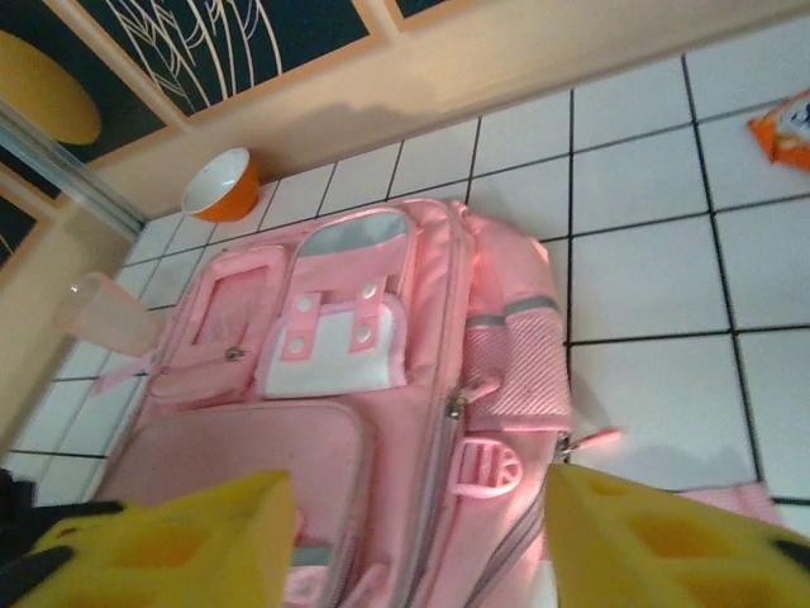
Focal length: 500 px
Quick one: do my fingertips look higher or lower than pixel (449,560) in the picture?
The fingertips are higher in the picture.
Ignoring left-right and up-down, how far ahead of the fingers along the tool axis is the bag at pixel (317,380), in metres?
Around 0.210 metres to go.
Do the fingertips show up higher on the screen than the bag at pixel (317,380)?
No.
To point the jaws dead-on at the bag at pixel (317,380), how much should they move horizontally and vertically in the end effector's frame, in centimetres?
It's 6.1 centimetres to the left and 12.0 centimetres down.
